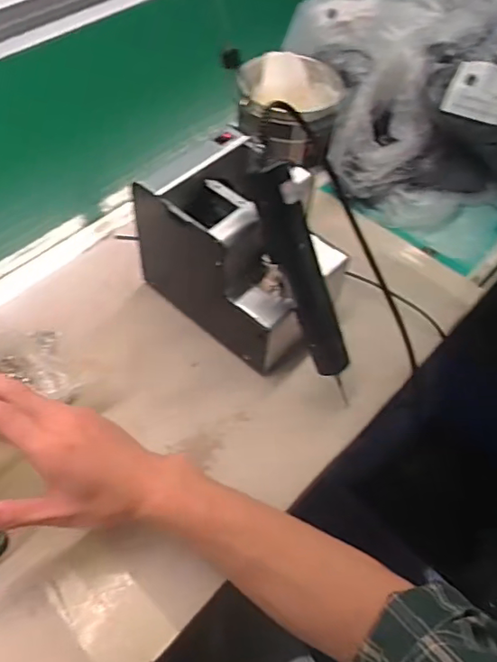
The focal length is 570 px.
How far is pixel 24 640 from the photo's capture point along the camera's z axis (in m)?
0.428

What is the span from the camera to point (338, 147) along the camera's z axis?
701 millimetres

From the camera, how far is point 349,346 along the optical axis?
64.9 cm

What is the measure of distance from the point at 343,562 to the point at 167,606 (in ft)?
0.455

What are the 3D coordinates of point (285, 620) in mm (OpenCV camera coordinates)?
(27, 215, 434)

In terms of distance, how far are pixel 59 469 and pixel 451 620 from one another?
11.32 inches

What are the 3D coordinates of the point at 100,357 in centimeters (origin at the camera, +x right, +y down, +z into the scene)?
(-14.7, 2.6, 57.1)

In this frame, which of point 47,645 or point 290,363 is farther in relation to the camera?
point 290,363

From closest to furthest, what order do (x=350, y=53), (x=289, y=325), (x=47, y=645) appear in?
(x=47, y=645)
(x=289, y=325)
(x=350, y=53)

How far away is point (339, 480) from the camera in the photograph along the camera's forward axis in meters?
0.929

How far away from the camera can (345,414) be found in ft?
1.789

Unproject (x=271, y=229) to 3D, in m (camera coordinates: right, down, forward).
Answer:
(0.020, -0.085, 0.480)

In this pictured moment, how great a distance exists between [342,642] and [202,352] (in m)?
0.277

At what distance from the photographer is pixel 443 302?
2.031 ft

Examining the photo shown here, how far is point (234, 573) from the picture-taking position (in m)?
0.447

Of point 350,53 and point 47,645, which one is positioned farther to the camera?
point 350,53

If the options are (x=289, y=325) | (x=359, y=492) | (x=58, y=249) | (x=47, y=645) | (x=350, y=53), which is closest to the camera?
(x=47, y=645)

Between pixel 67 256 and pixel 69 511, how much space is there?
34.6 centimetres

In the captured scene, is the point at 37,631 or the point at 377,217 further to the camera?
the point at 377,217

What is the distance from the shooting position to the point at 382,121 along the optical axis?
0.724m

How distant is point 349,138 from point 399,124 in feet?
0.253

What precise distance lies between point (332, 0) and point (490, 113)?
272 millimetres

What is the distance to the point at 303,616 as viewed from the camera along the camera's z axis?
16.90 inches
